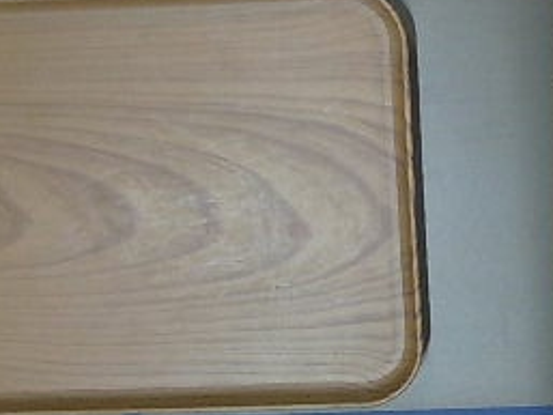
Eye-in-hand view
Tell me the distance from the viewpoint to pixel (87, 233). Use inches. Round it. About 22 in
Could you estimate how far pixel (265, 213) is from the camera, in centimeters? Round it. About 53 cm
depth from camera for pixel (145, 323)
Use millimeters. About 557 mm
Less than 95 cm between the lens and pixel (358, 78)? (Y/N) Y
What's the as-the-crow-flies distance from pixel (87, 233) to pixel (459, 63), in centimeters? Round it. About 22 cm
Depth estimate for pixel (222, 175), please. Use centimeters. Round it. About 53 cm
